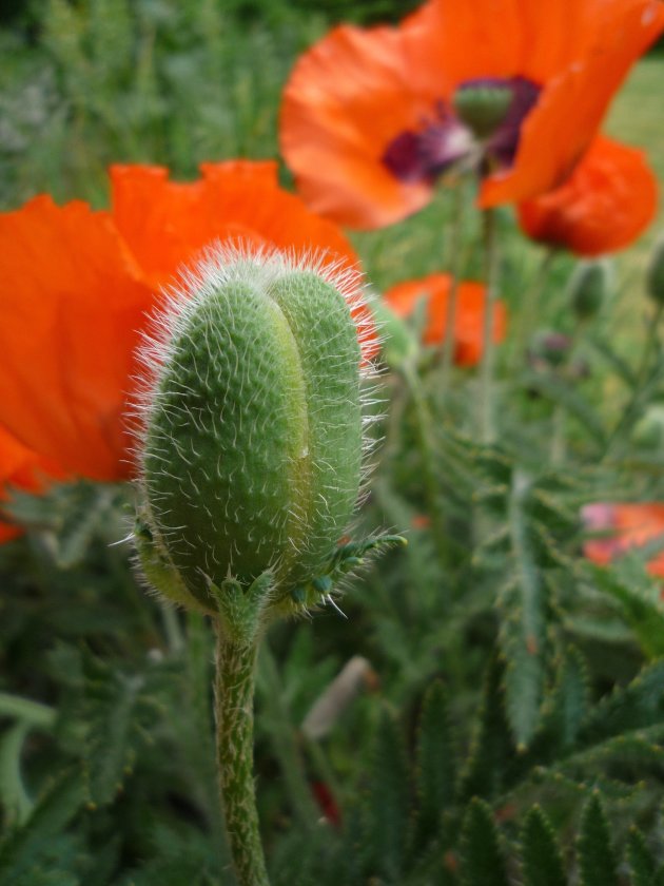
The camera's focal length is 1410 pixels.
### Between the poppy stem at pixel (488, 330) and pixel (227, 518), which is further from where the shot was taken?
poppy stem at pixel (488, 330)

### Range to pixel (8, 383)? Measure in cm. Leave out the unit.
29.1

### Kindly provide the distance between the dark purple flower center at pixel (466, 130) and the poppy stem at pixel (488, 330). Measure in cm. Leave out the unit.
6.1

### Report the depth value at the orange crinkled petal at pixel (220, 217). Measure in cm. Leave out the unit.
30.8

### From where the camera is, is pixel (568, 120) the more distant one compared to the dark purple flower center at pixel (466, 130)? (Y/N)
N

